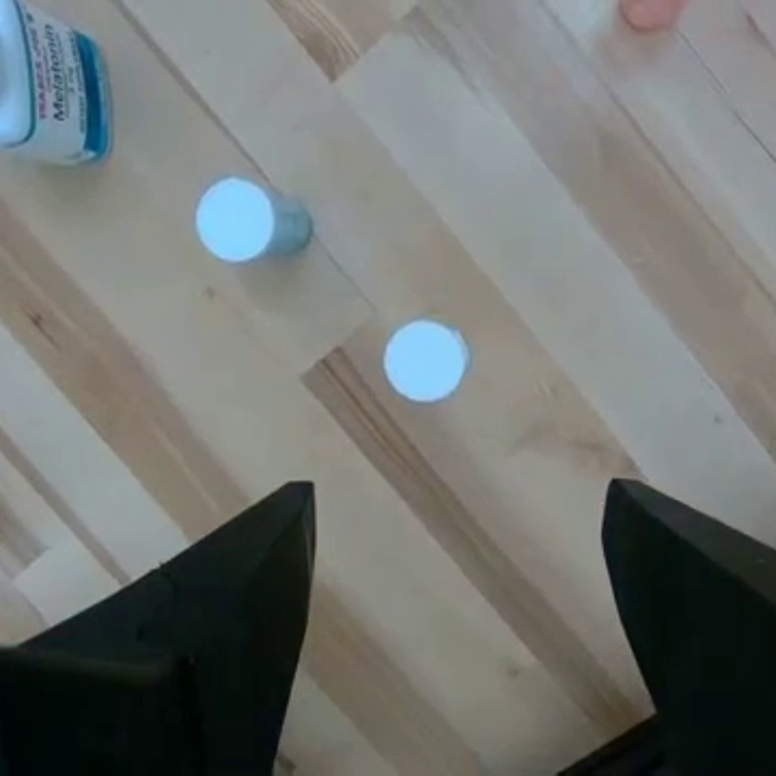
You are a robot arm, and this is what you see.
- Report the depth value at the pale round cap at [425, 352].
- 22.7 centimeters
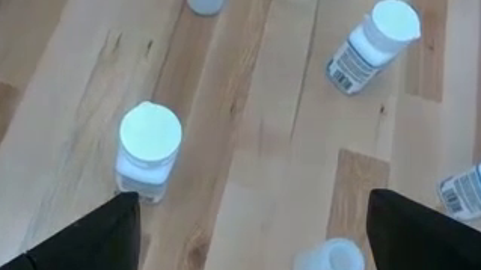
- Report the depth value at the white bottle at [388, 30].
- 36.8 centimeters
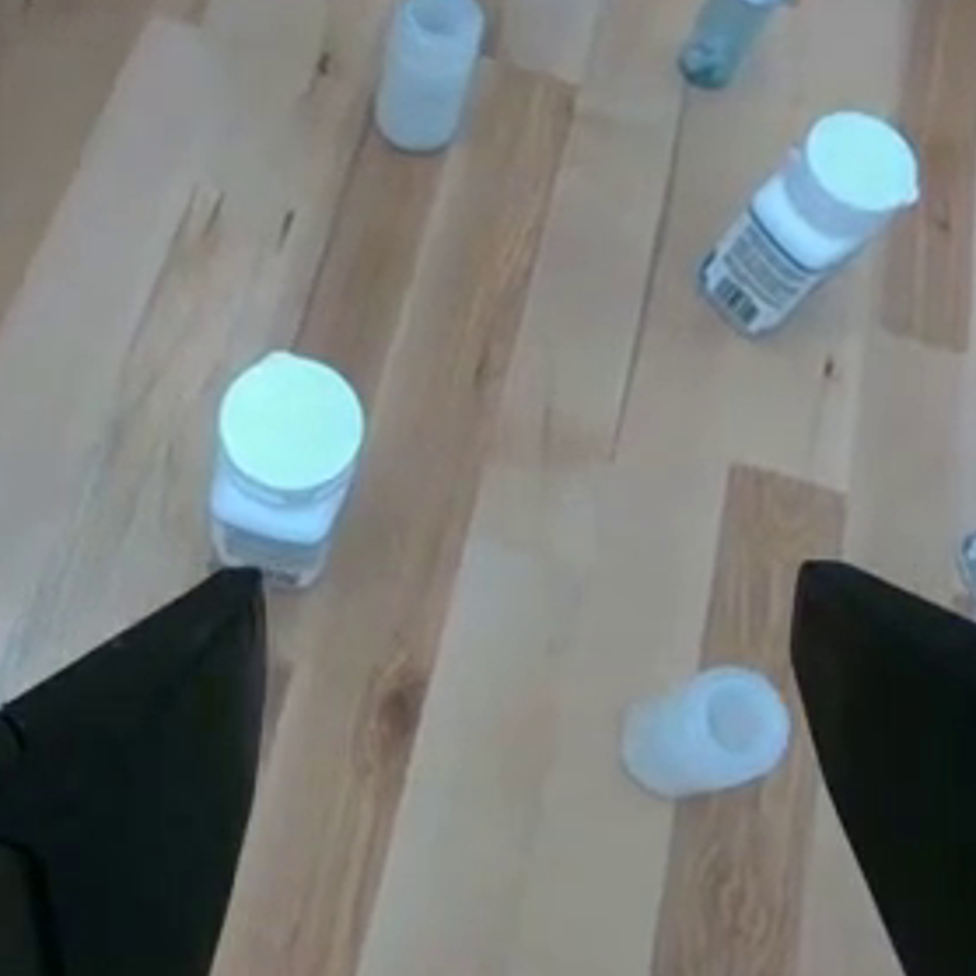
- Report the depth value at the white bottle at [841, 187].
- 36.7 centimeters
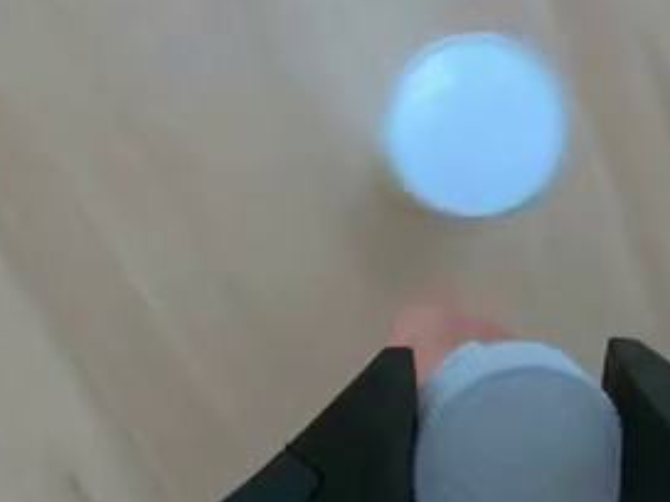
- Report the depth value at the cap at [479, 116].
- 11.1 centimeters
